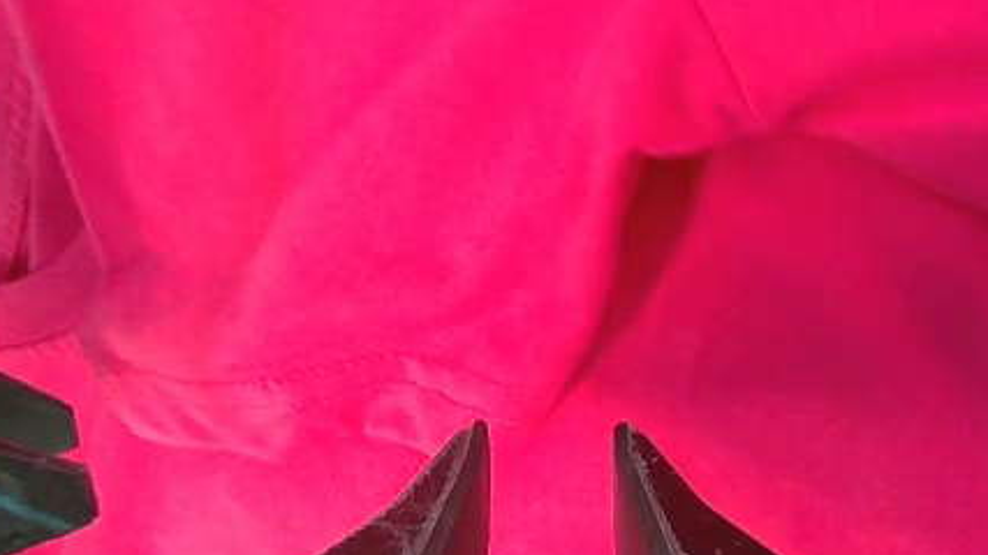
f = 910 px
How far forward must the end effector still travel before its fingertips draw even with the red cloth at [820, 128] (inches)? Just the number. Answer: 0.9
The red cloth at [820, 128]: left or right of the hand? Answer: right
